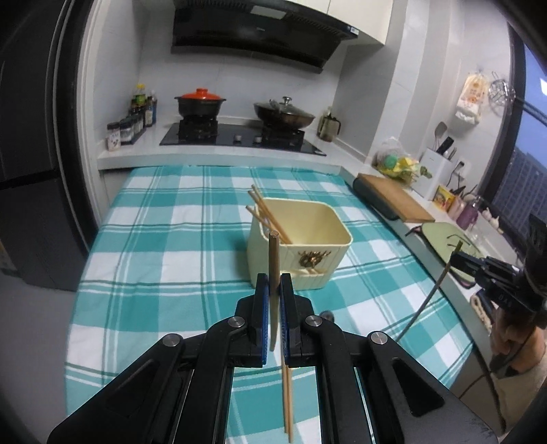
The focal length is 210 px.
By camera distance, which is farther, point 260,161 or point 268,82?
point 268,82

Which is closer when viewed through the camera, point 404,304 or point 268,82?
point 404,304

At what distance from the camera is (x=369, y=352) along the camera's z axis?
0.199ft

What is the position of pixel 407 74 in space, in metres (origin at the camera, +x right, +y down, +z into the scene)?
(0.710, -0.796, 0.716)

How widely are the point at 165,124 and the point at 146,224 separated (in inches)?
32.23

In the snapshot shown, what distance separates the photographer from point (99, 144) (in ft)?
1.83

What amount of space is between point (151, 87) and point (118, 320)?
1212 millimetres

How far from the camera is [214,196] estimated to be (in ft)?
1.95

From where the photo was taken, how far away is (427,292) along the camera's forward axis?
435 mm

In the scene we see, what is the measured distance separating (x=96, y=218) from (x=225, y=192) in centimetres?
56.5

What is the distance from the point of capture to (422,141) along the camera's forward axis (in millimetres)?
833

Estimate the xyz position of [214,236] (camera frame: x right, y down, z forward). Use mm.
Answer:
(-130, 23, 464)

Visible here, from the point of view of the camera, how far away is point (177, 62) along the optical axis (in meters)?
0.83

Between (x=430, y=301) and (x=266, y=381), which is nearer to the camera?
(x=266, y=381)

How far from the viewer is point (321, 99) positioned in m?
1.21

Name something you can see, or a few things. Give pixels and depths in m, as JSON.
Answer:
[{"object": "cream holder", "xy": [301, 246], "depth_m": 0.309}]

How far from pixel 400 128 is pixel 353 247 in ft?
2.88

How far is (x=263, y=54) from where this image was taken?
929 mm
